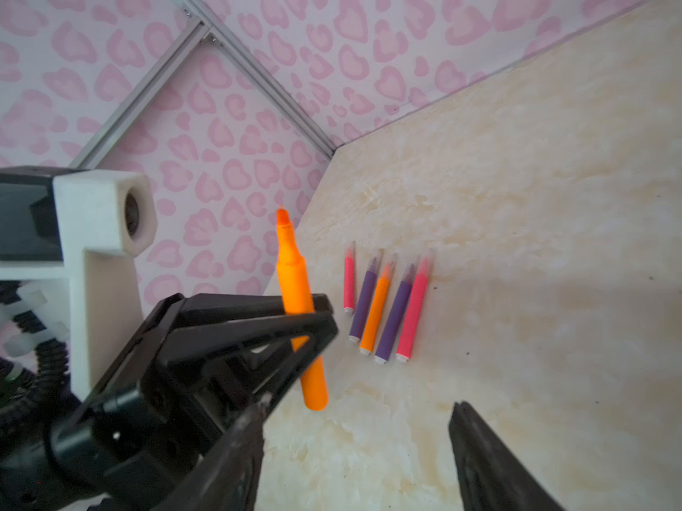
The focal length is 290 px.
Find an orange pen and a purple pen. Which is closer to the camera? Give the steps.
Orange pen: at (373, 322), depth ≈ 37.0 cm
Purple pen: at (367, 290), depth ≈ 40.8 cm
Comparison: 37.0 < 40.8
Closer to the camera: orange pen
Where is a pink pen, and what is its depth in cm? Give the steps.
Pixel: (424, 268)
Endpoints: (401, 361), (427, 254)
Apparent span = √((427 − 401)² + (361 − 254)²) = 110 px
True span ≈ 12.9 cm
Depth = focal length × true span / apparent span = 290 × 12.9 / 110 = 34.0 cm
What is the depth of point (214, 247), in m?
0.69
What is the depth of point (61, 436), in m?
0.10
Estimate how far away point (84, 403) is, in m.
0.11
